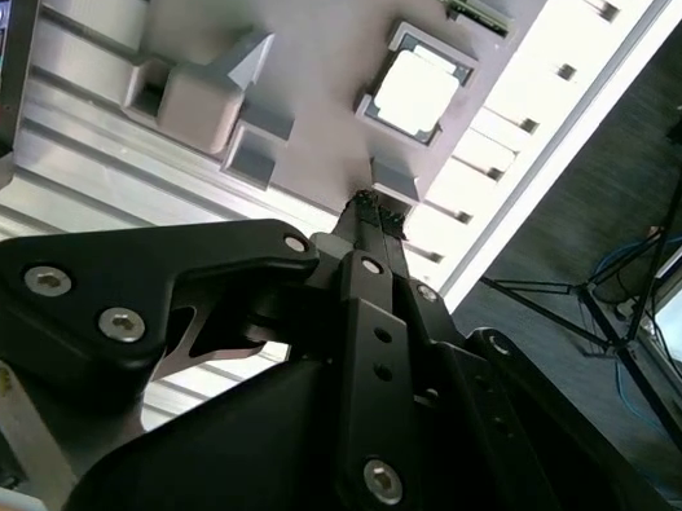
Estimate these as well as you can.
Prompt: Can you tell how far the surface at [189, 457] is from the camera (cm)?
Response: About 6.1 cm.

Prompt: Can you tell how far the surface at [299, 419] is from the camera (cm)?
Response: About 7.5 cm.

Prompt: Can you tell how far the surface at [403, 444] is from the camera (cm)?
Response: About 7.1 cm.

